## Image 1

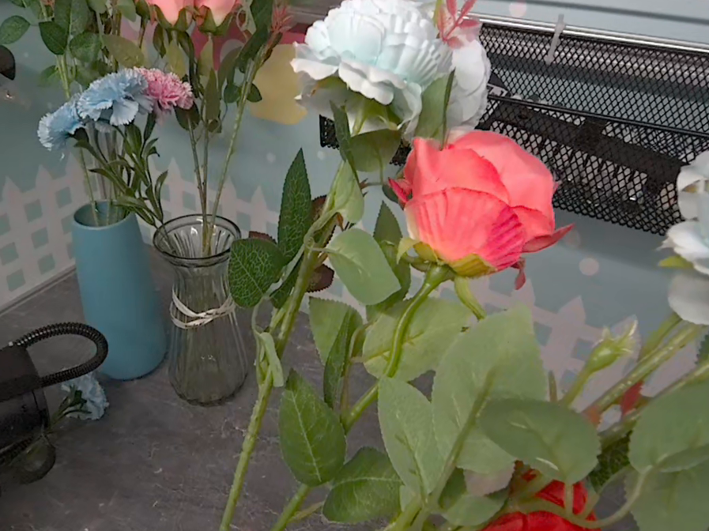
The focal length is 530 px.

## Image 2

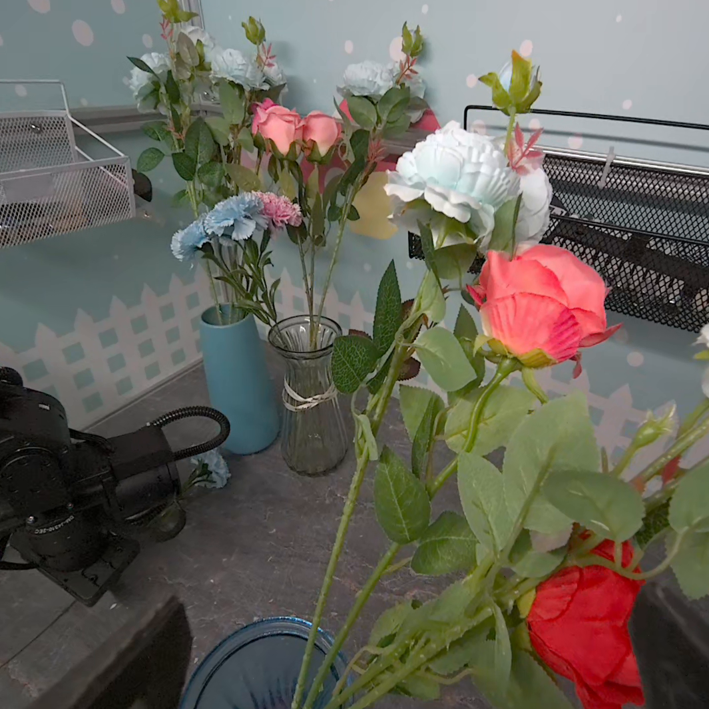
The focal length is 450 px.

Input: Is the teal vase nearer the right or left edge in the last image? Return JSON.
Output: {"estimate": "left"}
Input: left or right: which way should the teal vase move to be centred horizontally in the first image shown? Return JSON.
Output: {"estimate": "right"}
